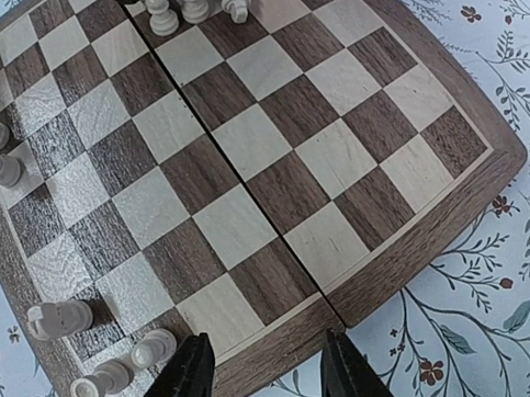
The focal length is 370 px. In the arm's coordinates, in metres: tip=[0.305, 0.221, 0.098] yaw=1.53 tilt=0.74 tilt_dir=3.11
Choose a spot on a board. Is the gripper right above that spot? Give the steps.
Board: pixel (241, 183)
Spot straight below the gripper: (265, 320)
Gap right in the picture ~ -0.010 m
Gap up in the picture ~ 0.064 m
Picture right, in the arm's axes = (cos(yaw), sin(yaw)) = (cos(1.53), sin(1.53)) = (0.041, 0.999)
Picture up, in the arm's axes = (-sin(yaw), cos(yaw)) = (-0.999, 0.041)
Move = gap right * picture right + gap up * picture up = -0.010 * (0.041, 0.999) + 0.064 * (-0.999, 0.041) = (-0.064, -0.007) m
New position = tip + move = (0.305, 0.221) + (-0.064, -0.007) = (0.241, 0.214) m
Distance to move = sqrt((-0.064)**2 + (-0.007)**2) = 0.064 m
Lined up (within 0.02 m)? 0.064 >= 0.02, so no
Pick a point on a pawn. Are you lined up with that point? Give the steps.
Pawn: pixel (195, 7)
Spot straight below the gripper: (265, 320)
Gap right in the picture ~ -0.035 m
Gap up in the picture ~ 0.160 m
Picture right, in the arm's axes = (cos(yaw), sin(yaw)) = (cos(1.53), sin(1.53)) = (0.041, 0.999)
Picture up, in the arm's axes = (-sin(yaw), cos(yaw)) = (-0.999, 0.041)
Move = gap right * picture right + gap up * picture up = -0.035 * (0.041, 0.999) + 0.160 * (-0.999, 0.041) = (-0.161, -0.028) m
New position = tip + move = (0.305, 0.221) + (-0.161, -0.028) = (0.144, 0.193) m
Distance to move = sqrt((-0.161)**2 + (-0.028)**2) = 0.163 m
Lined up (within 0.02 m)? 0.163 >= 0.02, so no
